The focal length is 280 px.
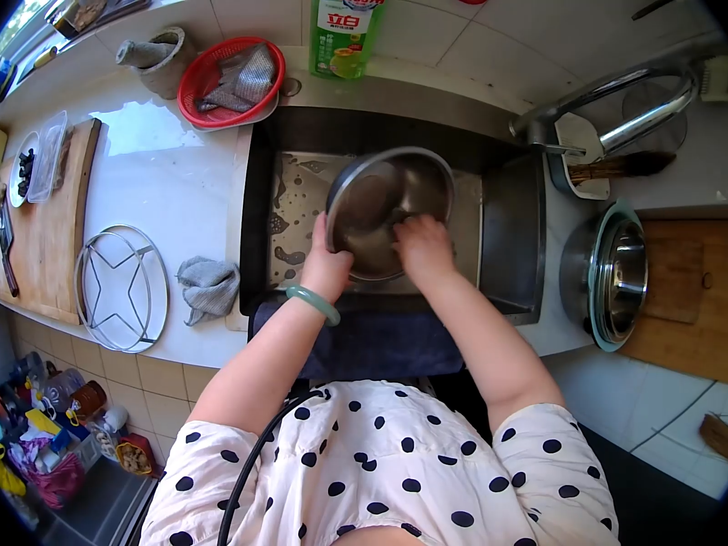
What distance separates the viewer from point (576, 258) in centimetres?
42.9

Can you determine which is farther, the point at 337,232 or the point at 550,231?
the point at 550,231

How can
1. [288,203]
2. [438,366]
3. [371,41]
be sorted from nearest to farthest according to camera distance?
[371,41]
[438,366]
[288,203]

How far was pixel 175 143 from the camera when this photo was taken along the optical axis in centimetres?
34.7

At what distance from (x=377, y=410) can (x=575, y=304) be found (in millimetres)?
457

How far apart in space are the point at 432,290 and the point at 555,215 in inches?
14.49

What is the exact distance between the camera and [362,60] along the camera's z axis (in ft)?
1.085

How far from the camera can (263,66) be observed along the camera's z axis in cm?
30.8

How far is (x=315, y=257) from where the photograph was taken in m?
0.341

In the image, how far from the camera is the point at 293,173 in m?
0.600

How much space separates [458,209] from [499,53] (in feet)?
1.239

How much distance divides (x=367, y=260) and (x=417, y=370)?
204mm

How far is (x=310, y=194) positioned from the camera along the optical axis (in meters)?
0.611

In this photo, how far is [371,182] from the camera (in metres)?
0.446

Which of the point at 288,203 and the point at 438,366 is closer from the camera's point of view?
the point at 438,366

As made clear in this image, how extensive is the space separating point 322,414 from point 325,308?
122 millimetres

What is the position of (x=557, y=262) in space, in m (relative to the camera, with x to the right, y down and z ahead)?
(0.411, -0.019, 0.493)

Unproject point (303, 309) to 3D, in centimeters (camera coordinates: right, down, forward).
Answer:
(-6.9, 4.2, 31.4)

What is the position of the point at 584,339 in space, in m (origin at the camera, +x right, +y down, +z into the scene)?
(0.497, 0.155, 0.472)

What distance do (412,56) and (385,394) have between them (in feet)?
1.848

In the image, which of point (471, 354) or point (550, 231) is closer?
point (471, 354)

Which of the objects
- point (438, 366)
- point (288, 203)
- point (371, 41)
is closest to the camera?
point (371, 41)

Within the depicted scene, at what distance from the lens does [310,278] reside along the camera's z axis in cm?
33.0
